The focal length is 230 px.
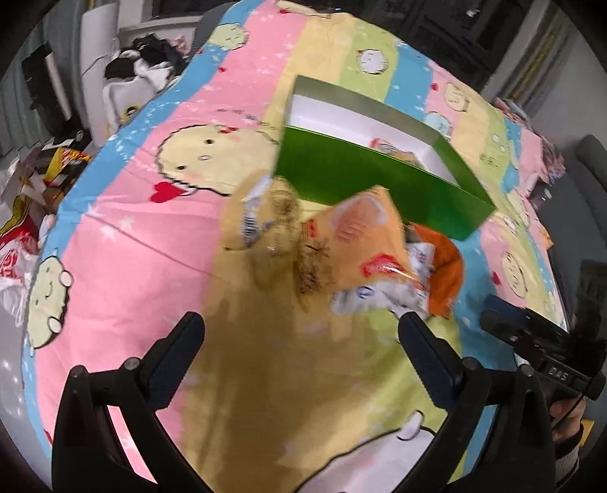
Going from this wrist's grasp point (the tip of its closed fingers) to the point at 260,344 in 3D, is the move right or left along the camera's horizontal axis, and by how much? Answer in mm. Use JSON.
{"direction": "left", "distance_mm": 29}

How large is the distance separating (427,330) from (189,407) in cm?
13.6

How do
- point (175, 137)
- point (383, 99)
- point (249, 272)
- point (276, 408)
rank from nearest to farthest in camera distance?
point (276, 408) < point (249, 272) < point (175, 137) < point (383, 99)

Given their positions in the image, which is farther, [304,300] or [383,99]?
[383,99]

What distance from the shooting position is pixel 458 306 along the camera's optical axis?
21.1cm

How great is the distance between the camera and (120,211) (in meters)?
0.142

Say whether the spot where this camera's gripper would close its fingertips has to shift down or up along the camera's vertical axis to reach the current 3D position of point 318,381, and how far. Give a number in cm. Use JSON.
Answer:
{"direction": "down", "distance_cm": 5.4}

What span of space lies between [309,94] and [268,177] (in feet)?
0.744

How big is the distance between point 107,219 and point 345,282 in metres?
0.185

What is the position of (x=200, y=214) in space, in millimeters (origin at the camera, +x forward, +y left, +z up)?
(172, 83, 26)

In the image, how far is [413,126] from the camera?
0.324 meters

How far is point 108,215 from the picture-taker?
13.5 cm

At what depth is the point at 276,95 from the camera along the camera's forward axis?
347 mm

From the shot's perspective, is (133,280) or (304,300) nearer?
(133,280)

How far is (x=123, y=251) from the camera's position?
130 millimetres

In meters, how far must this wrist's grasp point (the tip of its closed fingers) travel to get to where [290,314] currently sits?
0.034

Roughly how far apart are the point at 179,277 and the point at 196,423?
9.8 centimetres

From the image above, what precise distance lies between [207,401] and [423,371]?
0.390 feet

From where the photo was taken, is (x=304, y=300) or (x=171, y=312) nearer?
(x=171, y=312)

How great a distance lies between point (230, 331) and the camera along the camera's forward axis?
5.50 inches

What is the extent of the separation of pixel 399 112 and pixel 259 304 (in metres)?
0.349

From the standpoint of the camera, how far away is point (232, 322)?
0.143m

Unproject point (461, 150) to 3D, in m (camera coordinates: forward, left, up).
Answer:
(0.509, -0.447, 0.278)

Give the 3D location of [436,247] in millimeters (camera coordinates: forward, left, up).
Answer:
(185, -118, 0)

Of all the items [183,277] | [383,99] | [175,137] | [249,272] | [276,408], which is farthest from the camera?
[383,99]

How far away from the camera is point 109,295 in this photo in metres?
0.113

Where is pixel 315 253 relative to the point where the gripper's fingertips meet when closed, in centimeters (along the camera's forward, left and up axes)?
(3.2, -0.8, 3.1)
